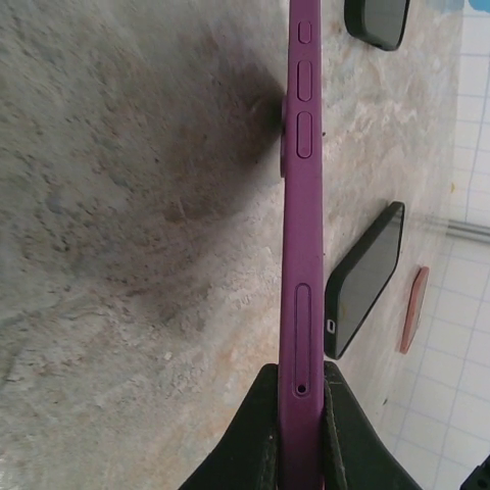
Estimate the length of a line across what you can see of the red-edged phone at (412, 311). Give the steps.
Real span ≈ 15.6 cm
Edge pixels: (404, 354), (422, 267)
Apparent span = √((422 - 404)² + (354 - 267)²) = 89 px
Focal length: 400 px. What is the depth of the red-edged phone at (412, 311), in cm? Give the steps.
Distance = focal length × real span / apparent span = 400 × 15.6 / 89 = 70.1 cm
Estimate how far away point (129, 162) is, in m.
0.10
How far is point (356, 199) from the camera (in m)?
0.27
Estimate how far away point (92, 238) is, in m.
0.10
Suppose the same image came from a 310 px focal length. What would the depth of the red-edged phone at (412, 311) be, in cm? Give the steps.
Distance = focal length × real span / apparent span = 310 × 15.6 / 89 = 54.3 cm
